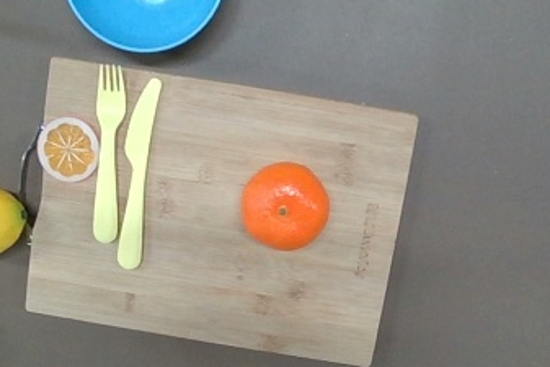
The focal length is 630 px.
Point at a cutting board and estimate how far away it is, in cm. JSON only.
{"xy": [209, 284], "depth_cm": 58.3}
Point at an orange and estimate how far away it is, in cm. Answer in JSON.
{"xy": [286, 204], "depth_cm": 51.0}
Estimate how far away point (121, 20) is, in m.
0.535
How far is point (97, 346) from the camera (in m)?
0.604
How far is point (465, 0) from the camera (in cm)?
55.2
